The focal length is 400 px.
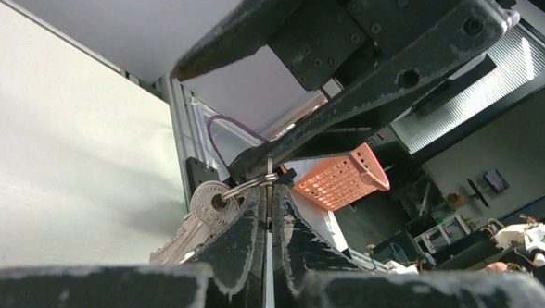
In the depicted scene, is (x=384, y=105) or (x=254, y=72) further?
(x=254, y=72)

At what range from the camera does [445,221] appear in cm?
424.5

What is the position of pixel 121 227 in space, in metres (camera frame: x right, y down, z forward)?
(-0.172, 0.084, 0.461)

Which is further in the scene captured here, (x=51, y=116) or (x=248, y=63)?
(x=248, y=63)

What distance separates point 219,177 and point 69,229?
12.15 inches

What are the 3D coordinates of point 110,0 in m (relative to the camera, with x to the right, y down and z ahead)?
(-0.262, -0.250, 0.638)

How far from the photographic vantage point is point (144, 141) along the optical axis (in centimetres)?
59.4

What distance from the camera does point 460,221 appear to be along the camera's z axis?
4110mm

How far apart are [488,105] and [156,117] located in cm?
374.2

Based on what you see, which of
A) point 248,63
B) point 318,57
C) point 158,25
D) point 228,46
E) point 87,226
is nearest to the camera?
point 228,46

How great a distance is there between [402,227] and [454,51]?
5.055m

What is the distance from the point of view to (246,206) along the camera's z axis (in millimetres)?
115

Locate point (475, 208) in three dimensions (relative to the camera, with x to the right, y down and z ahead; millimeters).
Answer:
(2070, 553, 4066)

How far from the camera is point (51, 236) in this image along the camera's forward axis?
1.253ft

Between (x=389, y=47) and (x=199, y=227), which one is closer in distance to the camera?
(x=199, y=227)

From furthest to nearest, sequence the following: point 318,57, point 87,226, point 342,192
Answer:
point 342,192 > point 87,226 > point 318,57

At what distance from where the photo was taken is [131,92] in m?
0.639

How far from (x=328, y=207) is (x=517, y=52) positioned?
11.417ft

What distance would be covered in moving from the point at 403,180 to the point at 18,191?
432.4 cm

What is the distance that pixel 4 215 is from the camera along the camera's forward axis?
35.7 centimetres

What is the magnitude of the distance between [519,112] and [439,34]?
14.704 feet

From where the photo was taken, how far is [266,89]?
0.890 m

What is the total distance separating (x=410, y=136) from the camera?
3.938 m
